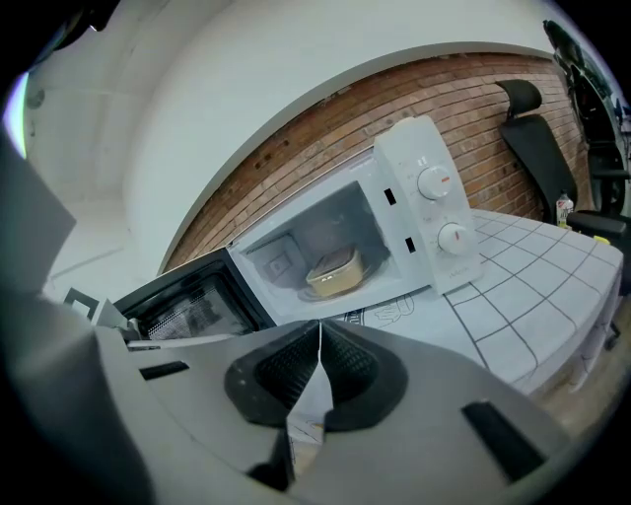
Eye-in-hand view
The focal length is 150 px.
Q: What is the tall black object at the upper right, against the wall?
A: An office chair with a headrest
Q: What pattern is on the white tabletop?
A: A grid of dark lines
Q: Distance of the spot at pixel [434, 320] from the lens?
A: Depth: 17.3cm.
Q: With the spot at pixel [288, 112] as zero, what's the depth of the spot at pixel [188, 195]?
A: 21.2cm farther.
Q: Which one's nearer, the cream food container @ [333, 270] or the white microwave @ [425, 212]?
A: The white microwave, it seems.
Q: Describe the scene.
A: A wide-angle gripper camera looks at a white microwave with its door open and a food container inside. It sits on a white table in front of a brick and white wall. Black chairs stand off to the right, and the gripper fills the bottom of the view.
